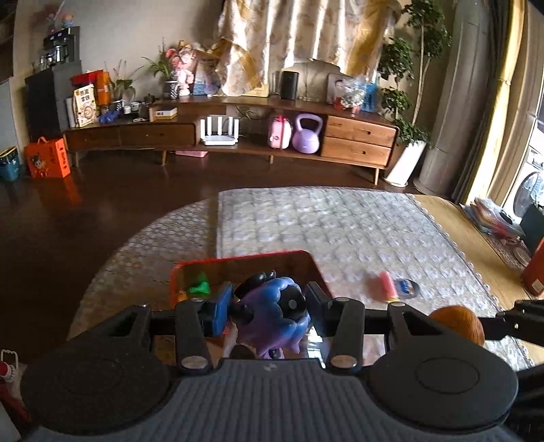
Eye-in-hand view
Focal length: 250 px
Let me know the depth of the spot at pixel x=272, y=42. Report lengths in m. Round it.

1.4 m

Is the spot at pixel x=456, y=171 in front of the spot at pixel x=471, y=101, as seen from the camera?

no

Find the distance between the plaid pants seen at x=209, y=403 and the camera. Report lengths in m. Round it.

I don't see the plaid pants anywhere in the frame.

Any long wooden sideboard in view?

yes

Locate an open red box with one point.

x=245, y=257

